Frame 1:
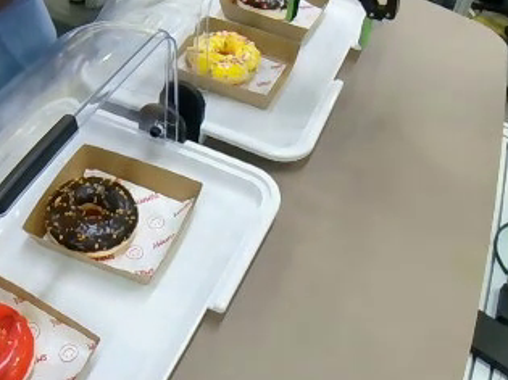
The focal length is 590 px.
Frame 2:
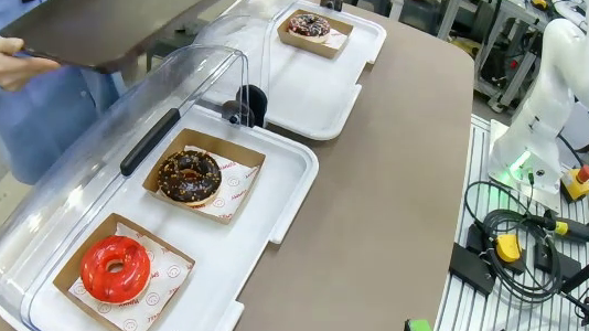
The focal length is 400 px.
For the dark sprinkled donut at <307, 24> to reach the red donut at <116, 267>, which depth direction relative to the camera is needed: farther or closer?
Closer

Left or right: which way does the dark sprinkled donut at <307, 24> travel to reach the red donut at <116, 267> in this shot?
Left

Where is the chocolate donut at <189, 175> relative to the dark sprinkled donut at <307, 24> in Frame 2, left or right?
Left

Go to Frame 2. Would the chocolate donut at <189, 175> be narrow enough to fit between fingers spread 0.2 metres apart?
Yep

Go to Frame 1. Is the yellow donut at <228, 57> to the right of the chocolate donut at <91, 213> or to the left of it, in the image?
Right

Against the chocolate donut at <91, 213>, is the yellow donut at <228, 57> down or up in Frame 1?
Up

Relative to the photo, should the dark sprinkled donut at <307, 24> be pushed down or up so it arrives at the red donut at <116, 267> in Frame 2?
Down

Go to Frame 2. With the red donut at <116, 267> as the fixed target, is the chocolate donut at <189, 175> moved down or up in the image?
Down

